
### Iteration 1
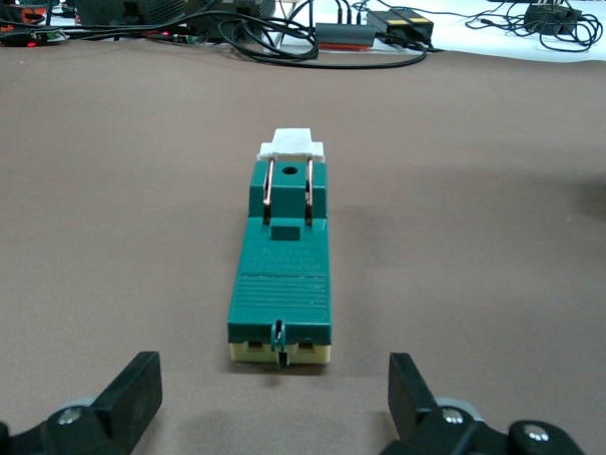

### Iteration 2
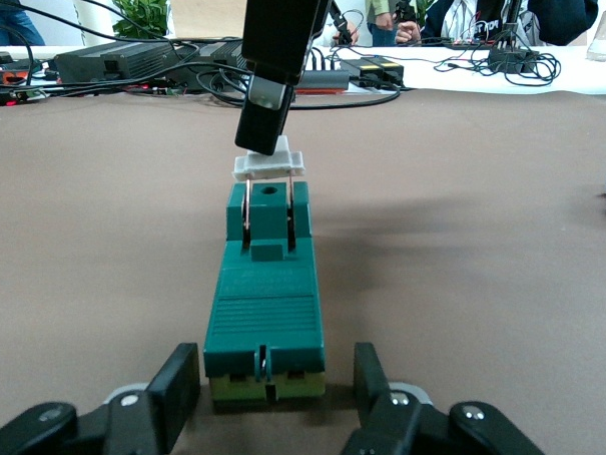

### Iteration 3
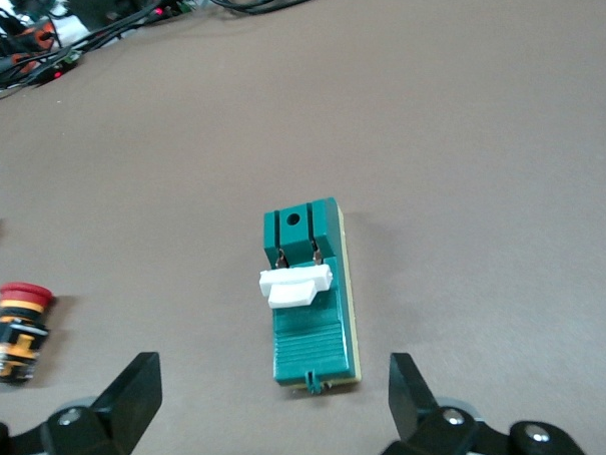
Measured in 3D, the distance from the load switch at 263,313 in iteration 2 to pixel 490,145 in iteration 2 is 0.344 metres.
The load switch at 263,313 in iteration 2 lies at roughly 0.151 metres from the camera.
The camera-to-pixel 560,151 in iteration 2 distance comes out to 0.380 metres.
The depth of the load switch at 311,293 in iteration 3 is 0.201 metres.
